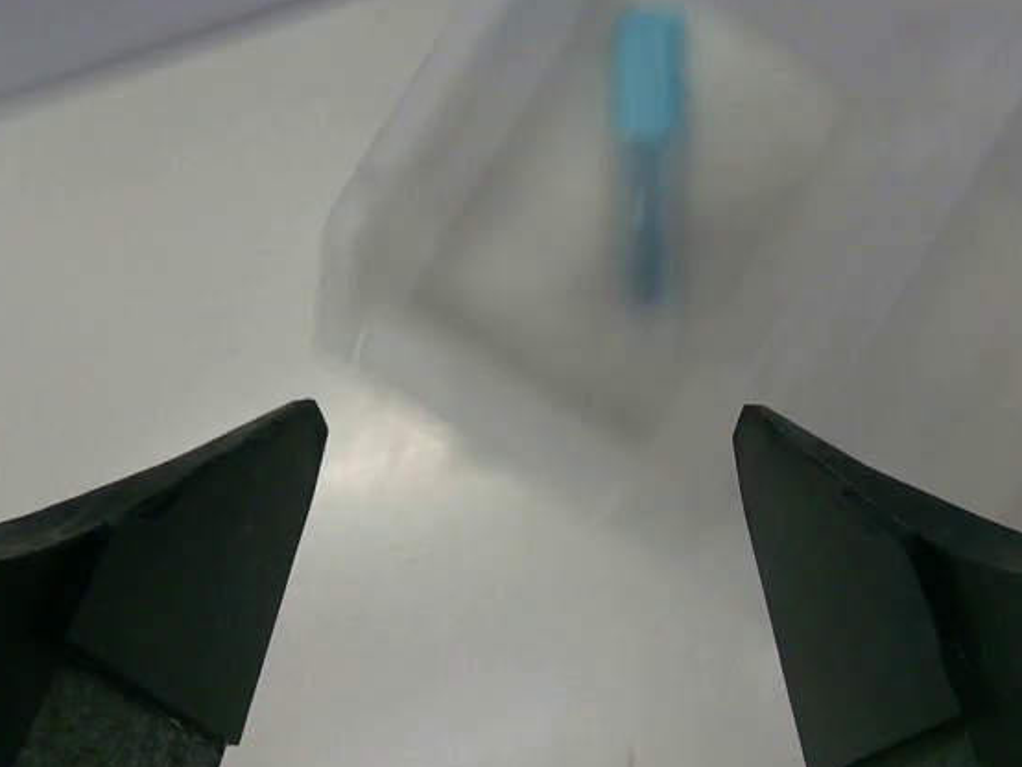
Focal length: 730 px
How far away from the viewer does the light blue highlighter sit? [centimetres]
Its depth is about 24.9cm.
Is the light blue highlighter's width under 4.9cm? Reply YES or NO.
YES.
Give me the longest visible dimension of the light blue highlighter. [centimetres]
It's 10.4cm long.
